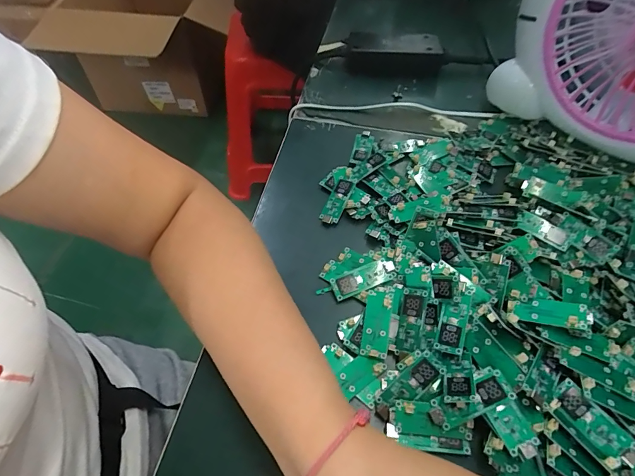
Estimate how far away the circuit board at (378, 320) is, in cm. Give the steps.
Endpoints: (380, 290), (373, 357)
Real size ≈ 4.9 cm
Size in the image = √((380 - 373)² + (357 - 290)²) = 67 px
Focal length ≈ 380 px
Distance = focal length · real size / size in the image = 380 · 4.9 / 67 = 27.8 cm
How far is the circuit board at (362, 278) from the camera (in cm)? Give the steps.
Endpoints: (332, 291), (394, 265)
Real size ≈ 5.3 cm
Size in the image = √((394 - 332)² + (291 - 265)²) = 67 px
Distance = focal length · real size / size in the image = 380 · 5.3 / 67 = 30.1 cm
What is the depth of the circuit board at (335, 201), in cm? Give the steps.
Endpoints: (347, 180), (326, 224)
Real size ≈ 4.5 cm
Size in the image = √((347 - 326)² + (224 - 180)²) = 49 px
Distance = focal length · real size / size in the image = 380 · 4.5 / 49 = 34.9 cm
